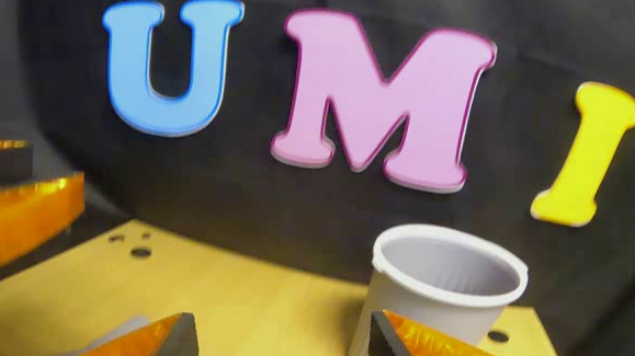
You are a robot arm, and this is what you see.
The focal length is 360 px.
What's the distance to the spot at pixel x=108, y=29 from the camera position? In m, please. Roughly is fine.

0.57 m

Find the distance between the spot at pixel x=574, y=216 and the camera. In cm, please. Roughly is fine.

51 cm

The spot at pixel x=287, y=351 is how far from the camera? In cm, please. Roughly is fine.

52 cm

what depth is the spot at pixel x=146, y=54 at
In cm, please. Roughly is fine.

58 cm

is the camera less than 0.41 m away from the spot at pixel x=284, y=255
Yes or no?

no

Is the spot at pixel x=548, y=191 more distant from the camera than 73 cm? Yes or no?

no

